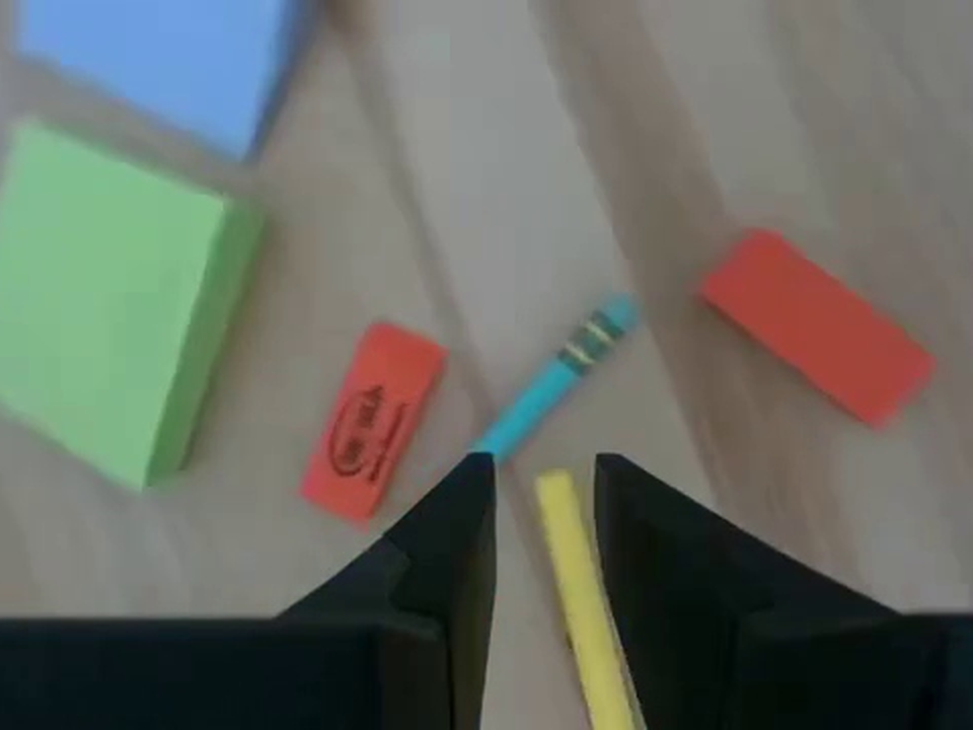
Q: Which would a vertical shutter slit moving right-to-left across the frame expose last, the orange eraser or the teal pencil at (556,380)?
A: the orange eraser
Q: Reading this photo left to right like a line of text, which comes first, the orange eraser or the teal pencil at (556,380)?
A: the orange eraser
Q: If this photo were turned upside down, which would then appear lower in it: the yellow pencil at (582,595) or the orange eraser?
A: the orange eraser
